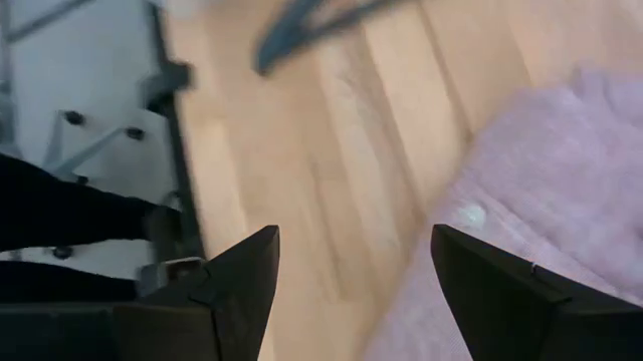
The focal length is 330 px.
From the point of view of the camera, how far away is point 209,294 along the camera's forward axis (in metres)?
0.061

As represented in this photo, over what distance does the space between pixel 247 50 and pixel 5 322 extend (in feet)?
0.985

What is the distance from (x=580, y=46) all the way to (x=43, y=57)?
234.3 centimetres

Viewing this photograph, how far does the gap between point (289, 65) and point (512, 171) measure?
19.6 centimetres

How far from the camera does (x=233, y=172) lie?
0.287 metres

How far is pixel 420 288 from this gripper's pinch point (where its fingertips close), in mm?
143

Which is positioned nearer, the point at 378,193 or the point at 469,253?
the point at 469,253

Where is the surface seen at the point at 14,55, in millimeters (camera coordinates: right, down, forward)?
(-1744, -719, 1817)

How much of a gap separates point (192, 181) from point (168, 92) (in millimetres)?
92

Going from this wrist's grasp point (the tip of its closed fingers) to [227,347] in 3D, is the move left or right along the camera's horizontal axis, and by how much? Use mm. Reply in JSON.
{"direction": "left", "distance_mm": 30}

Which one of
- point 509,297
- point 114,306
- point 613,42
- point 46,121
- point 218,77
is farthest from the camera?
point 46,121

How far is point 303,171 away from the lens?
0.267 metres

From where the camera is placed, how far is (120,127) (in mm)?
1435

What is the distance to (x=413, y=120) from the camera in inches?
9.66

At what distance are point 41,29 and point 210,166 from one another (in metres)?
2.243

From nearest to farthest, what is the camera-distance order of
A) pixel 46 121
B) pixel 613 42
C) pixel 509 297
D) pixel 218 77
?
pixel 509 297 → pixel 613 42 → pixel 218 77 → pixel 46 121

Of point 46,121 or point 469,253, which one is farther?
point 46,121

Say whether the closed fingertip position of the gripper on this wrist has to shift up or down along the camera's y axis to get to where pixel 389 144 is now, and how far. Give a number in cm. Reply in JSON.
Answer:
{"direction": "up", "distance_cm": 4.7}

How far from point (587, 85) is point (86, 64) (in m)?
2.037

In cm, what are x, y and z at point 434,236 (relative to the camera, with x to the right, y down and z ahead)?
(3.6, 1.7, 10.5)

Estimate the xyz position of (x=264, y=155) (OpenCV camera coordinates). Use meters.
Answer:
(-0.050, -0.023, 0.280)

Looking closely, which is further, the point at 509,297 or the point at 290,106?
the point at 290,106

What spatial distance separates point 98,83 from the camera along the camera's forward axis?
1.572 m

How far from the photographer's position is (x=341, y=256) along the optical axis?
24.8cm

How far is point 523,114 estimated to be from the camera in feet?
0.731

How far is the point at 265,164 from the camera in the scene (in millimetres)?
279

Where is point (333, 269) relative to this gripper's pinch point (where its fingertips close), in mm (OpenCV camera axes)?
(-3, 48, 139)
